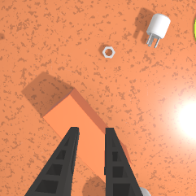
Estimate depth: the block at (88, 129). Roughly is fine. Answer: around 25 centimeters
Please report the distance between the lens and the nut at (110, 48). Roughly is fine. Answer: around 28 centimeters
Checking: how far is the surface at (87, 36) from my camera right now? Roughly is fine. Answer: around 29 centimeters
Quick one: depth of the plug at (157, 28)? Roughly is fine. Answer: around 26 centimeters
How far from the block at (88, 129) is the plug at (157, 28)? Roughly is fine. Answer: around 16 centimeters
Straight-line distance, the nut at (110, 48) to the surface at (113, 70)? Roughly is fine. Answer: around 3 centimeters
